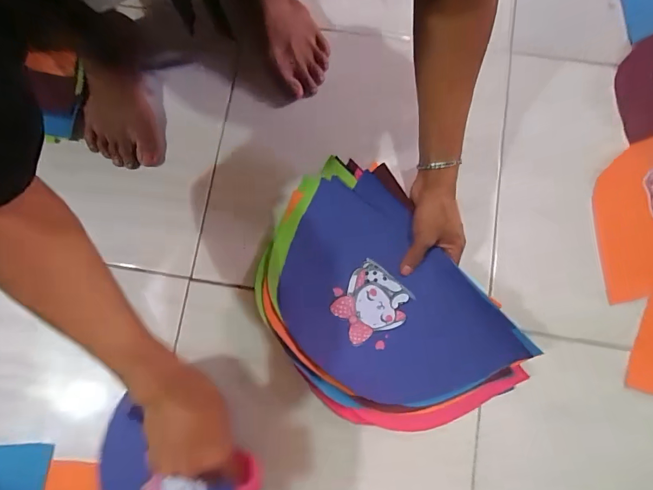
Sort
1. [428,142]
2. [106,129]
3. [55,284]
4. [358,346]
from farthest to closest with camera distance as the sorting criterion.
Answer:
[106,129]
[358,346]
[428,142]
[55,284]

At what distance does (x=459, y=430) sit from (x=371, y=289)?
19.8cm

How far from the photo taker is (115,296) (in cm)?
37.3

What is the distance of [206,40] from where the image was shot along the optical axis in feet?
2.004

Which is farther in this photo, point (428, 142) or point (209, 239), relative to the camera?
point (209, 239)

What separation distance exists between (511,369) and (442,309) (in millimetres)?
104

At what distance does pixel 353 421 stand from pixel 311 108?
1.376 feet

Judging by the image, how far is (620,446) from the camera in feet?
1.657

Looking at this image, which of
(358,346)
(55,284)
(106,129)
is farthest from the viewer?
(106,129)

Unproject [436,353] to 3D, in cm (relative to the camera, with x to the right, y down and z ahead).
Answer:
(13.2, 13.0, 50.5)

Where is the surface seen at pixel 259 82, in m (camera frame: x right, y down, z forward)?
(-0.095, -0.230, 0.596)

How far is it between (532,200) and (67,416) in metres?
0.655

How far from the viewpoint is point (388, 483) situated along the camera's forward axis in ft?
1.666

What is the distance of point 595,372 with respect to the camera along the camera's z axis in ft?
1.715

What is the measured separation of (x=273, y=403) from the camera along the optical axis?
0.535m

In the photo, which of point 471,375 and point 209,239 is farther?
point 209,239

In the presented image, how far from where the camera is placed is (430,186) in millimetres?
474

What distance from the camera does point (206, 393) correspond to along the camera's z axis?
39.0cm

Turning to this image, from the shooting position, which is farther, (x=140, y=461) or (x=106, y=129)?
(x=106, y=129)

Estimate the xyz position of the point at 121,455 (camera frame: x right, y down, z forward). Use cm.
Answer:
(-24.9, 25.5, 51.0)

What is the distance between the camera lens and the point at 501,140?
1.881 feet

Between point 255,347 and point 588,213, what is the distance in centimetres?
46.1

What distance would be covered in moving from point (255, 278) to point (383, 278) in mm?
163
